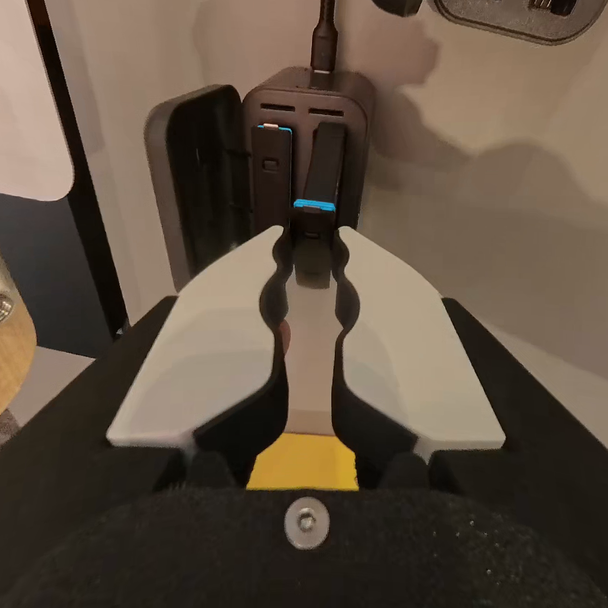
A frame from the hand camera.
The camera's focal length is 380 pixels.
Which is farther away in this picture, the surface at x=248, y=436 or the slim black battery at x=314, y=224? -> slim black battery at x=314, y=224
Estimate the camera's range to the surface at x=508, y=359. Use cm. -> 8.0
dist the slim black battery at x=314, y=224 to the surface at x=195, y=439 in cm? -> 8.1
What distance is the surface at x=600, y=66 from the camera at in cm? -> 14.0
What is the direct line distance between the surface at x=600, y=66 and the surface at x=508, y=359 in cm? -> 14.4
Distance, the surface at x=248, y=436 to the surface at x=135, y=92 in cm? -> 18.8
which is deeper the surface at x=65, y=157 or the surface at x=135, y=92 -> surface at x=65, y=157
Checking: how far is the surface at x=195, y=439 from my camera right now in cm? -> 6.6
